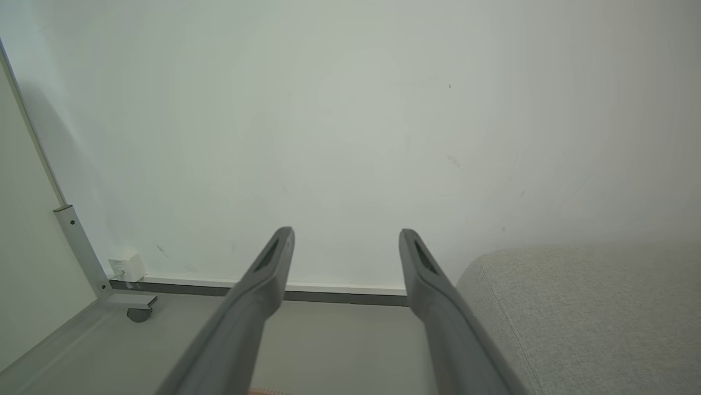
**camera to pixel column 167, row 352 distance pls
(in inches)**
Depth: 28.2 in.

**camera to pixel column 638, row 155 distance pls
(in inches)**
Depth: 21.3 in.

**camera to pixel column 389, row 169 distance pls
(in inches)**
Depth: 25.4 in.

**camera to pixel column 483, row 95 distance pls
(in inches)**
Depth: 21.6 in.

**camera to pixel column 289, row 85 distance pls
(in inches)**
Depth: 23.8 in.

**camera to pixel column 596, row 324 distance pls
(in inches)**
Depth: 10.7 in.

